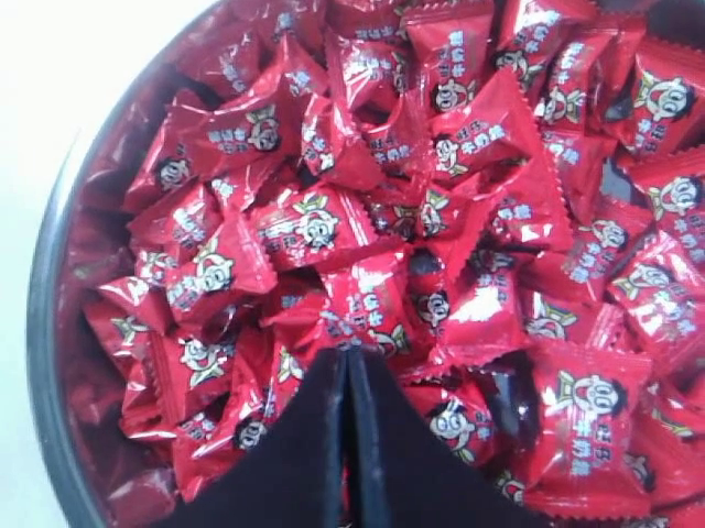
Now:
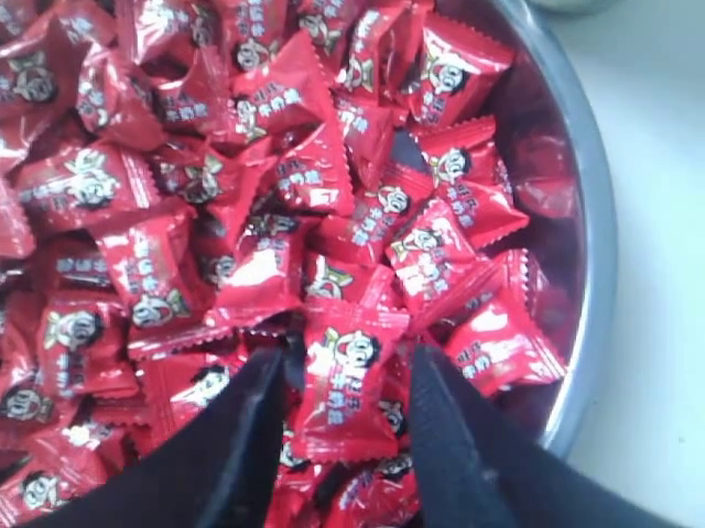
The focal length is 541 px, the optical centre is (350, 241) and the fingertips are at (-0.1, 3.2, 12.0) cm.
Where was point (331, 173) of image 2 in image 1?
[543, 207]
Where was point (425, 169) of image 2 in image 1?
[641, 201]
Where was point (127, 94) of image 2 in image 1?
[352, 137]
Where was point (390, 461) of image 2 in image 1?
[637, 521]
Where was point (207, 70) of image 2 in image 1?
[410, 113]
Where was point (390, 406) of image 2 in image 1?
[633, 460]
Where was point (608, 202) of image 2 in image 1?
out of view
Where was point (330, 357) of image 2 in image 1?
[569, 402]
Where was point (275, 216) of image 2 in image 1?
[491, 251]
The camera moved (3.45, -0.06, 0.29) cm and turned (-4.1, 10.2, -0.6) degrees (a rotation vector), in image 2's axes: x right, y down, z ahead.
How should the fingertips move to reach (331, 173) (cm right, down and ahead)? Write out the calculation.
In image 1: (543, 207)
Lens distortion: small
With the camera's turn undone = (543, 207) rotated by (4.1, -10.2, 0.6) degrees = (441, 172)
Disparity in x = 441 - 331 = 110 px
Pixels from centre = 441 - 350 = 91 px
Depth = (focal length * move right - pixels from centre * move ahead) / disparity = (541 * 3.45 - 91 * 0.29) / 110 = (1866.45 - 26.39) / 110 = 1840.06 / 110 = 16.7 cm
Right of the camera = (x - centre x) * depth / focal length = (331 - 350) * 16.7 / 541 = -0.6 cm
Down from the camera = (y - centre y) * depth / focal length = (173 - 241) * 16.7 / 541 = -2.1 cm
From the fingertips = (right, down, depth) - fingertips = (-0.6, -2.1, 16.7) - (-0.1, 3.2, 12.0) = (-0.5, -5.3, 4.7) cm
Between the fingers? no
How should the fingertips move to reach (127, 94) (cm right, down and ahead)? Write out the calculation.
In image 1: (352, 137)
Lens distortion: small
With the camera's turn undone = (352, 137) rotated by (4.1, -10.2, 0.6) degrees = (255, 94)
Disparity in x = 255 - 127 = 128 px
Pixels from centre = 255 - 350 = -95 px
Depth = (focal length * move right - pixels from centre * move ahead) / disparity = (541 * 3.45 - (-95) * 0.29) / 128 = (1866.45 - (-27.55)) / 128 = 1894 / 128 = 14.8 cm
Right of the camera = (x - centre x) * depth / focal length = (127 - 350) * 14.8 / 541 = -6.1 cm
Down from the camera = (y - centre y) * depth / focal length = (94 - 241) * 14.8 / 541 = -4.0 cm
From the fingertips = (right, down, depth) - fingertips = (-6.1, -4.0, 14.8) - (-0.1, 3.2, 12.0) = (-6.0, -7.2, 2.8) cm
Between the fingers? no
